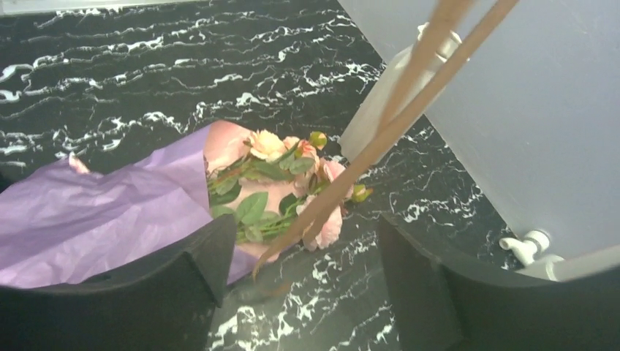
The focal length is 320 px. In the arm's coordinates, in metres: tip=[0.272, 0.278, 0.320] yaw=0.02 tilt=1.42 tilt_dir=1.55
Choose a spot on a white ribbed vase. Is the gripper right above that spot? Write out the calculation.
White ribbed vase: at (369, 121)
Spot straight below the gripper: (238, 314)
Offset right in the image ≈ 0.152 m
Offset up in the image ≈ 0.255 m
Image right, in the arm's axes = (cos(yaw), sin(yaw)) = (cos(0.02), sin(0.02)) = (1.000, 0.020)
Image up, in the arm's axes = (-sin(yaw), cos(yaw)) = (-0.020, 1.000)
Move = offset right × image right + offset up × image up = 0.152 × (1.000, 0.020) + 0.255 × (-0.020, 1.000) = (0.147, 0.258) m
New position = tip + move = (0.272, 0.278) + (0.147, 0.258) = (0.419, 0.536) m
Distance to move = √(0.147² + 0.258²) = 0.297 m
Lined up (within 0.02 m)? 0.297 ≥ 0.02, so no
